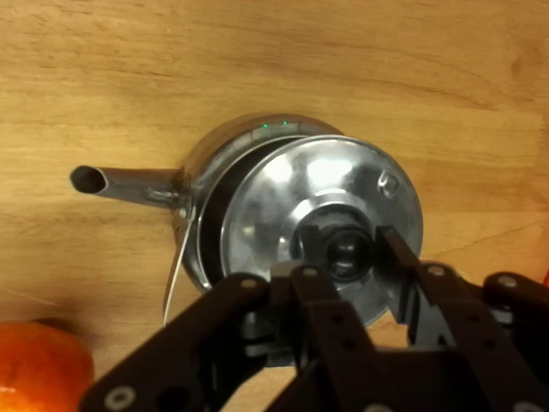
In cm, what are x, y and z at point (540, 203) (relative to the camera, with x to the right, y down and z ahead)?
(21.5, -0.2, 33.8)

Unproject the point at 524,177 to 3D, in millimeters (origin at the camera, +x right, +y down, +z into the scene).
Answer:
(197, -23, 329)

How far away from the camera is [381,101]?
28.3cm

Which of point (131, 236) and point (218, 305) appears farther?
point (131, 236)

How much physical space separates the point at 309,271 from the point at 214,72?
0.165 metres

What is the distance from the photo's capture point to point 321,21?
0.852 ft

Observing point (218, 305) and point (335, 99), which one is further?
point (335, 99)

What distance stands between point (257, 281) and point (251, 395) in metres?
0.226

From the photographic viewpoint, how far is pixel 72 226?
0.251 metres

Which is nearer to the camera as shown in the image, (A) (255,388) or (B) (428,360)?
(B) (428,360)

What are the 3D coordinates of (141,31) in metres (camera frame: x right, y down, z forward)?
(-0.074, -0.097, 0.235)

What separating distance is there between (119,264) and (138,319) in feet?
0.133

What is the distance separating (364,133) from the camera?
0.285 metres

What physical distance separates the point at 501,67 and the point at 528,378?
0.285 m

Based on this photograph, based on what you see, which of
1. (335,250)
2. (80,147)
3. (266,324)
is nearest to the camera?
(266,324)

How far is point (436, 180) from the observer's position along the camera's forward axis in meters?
0.308

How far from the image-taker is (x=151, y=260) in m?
0.268

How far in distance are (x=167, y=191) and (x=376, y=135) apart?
150 millimetres

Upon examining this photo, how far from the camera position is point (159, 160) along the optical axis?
25.4cm

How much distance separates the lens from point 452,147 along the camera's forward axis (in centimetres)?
30.5

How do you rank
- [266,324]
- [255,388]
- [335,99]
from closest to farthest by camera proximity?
[266,324] → [335,99] → [255,388]

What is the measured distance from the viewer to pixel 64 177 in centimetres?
24.3

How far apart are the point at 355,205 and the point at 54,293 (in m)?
0.195
